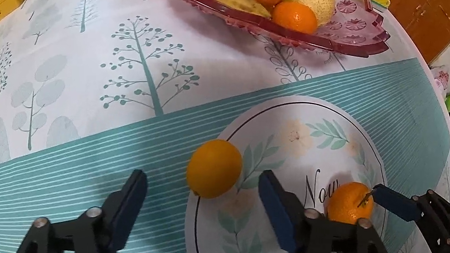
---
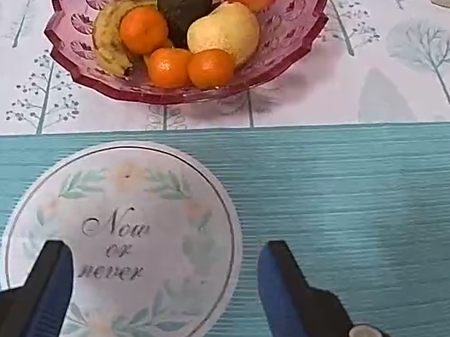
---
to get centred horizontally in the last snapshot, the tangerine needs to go right.
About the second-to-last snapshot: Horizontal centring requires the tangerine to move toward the left.
